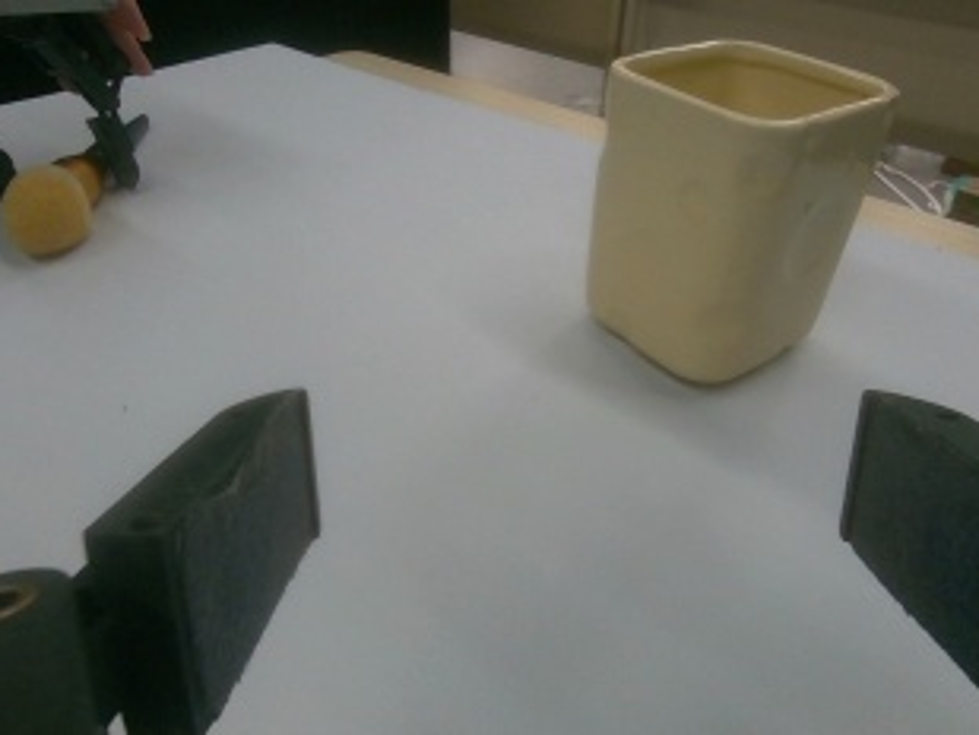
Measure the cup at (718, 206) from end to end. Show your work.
True span: about 13.7 cm
Endpoints: (671, 371), (764, 45)
Span in pixels = sqrt((764 - 671)^2 + (371 - 45)^2) = 339 px
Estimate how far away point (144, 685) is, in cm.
6.6
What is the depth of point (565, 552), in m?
0.216
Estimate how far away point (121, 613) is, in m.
0.064
